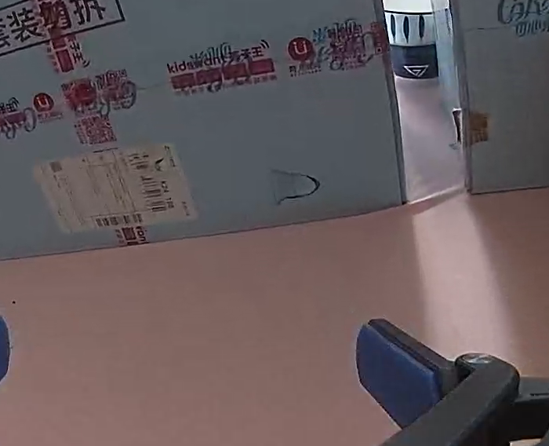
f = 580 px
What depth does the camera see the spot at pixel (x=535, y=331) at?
Approximately 34.0 cm
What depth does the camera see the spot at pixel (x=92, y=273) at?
Approximately 47.7 cm
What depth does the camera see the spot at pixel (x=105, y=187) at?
Approximately 46.4 cm
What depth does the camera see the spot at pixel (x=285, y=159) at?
Approximately 44.1 cm
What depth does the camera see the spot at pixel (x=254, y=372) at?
Approximately 36.6 cm
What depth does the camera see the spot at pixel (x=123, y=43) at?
Approximately 38.9 cm
